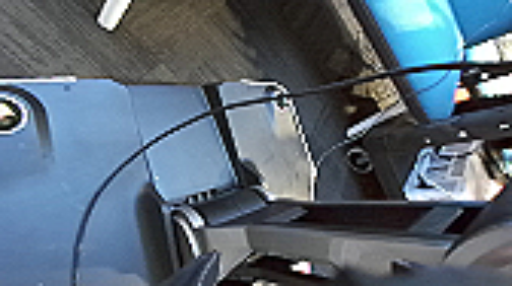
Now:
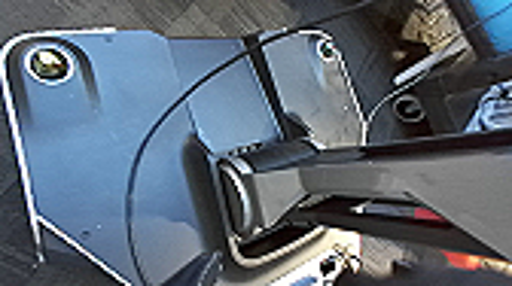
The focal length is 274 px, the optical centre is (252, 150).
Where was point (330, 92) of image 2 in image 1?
[283, 140]
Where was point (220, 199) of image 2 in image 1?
[172, 249]
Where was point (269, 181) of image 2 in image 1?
[219, 236]
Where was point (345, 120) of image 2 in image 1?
[297, 165]
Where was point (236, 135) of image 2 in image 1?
[192, 181]
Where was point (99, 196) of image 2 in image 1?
[43, 250]
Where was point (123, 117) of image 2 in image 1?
[77, 166]
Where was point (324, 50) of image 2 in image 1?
[279, 100]
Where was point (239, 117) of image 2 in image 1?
[196, 163]
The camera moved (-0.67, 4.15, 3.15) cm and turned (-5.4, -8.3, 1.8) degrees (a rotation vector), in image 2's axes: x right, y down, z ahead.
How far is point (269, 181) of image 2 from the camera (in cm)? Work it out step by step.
Same point in image 1: (219, 236)
Lens distortion: small
Corrected for the turn = (219, 236) rotated by (5.4, 8.3, -1.8) degrees = (261, 208)
Disparity in y = 208 - 181 = 27 px
Pixels from centre = 208 - 150 = 58 px
Depth = (focal length · move down - pixels from centre · move ahead) / disparity = (274 · 4.15 - 58 · 3.15) / 27 = (1137.1 - 182.7) / 27 = 954.4 / 27 = 35.3 cm
